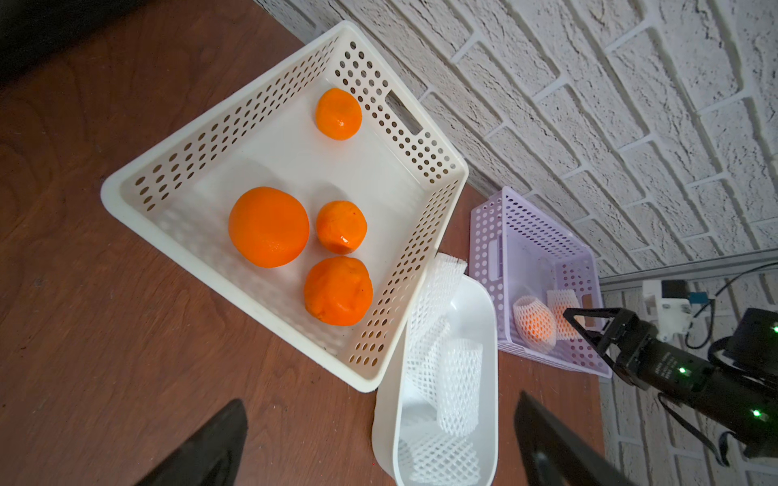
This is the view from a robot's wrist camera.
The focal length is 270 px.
If pixel rows were numbered from the bottom of the photo upward, which of the fruit @ column 338, row 112 or the orange @ column 268, row 216 would sit on a lower-numbered row?
the orange
Would a line sliding down from the top of the photo reach the fruit @ column 338, row 112 before the orange @ column 268, row 216?
yes
